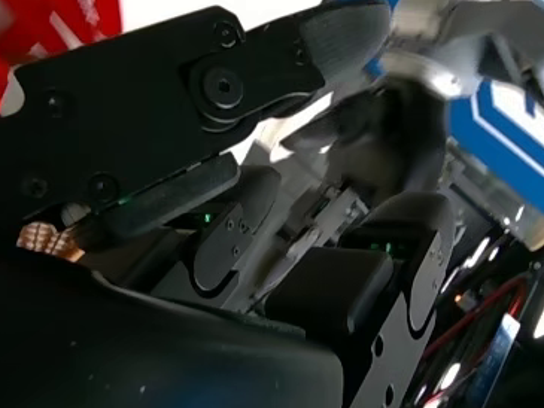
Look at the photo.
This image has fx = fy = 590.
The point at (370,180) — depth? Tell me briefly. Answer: Maybe 38.2cm.
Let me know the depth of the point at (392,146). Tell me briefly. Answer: The camera is 37.2cm from the point at (392,146).
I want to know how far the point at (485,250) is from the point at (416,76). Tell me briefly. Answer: approx 464.5cm
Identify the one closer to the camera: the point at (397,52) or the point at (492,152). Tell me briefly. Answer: The point at (397,52) is nearer.
